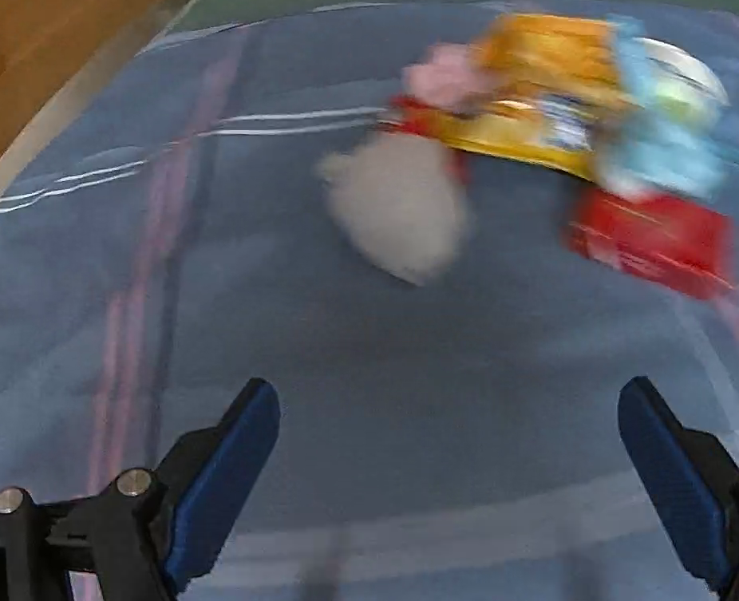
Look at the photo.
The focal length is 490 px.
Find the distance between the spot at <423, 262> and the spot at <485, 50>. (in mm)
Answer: About 154 millimeters, straight-line.
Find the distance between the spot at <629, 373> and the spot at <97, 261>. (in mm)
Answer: About 347 millimeters, straight-line.
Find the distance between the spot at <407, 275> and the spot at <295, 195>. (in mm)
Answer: About 110 millimeters, straight-line.
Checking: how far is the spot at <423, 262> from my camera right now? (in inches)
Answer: Looks like 10.4 inches.
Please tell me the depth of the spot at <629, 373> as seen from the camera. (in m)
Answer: Around 0.222 meters.
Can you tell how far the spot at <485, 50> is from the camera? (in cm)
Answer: Its depth is about 28.9 centimeters.
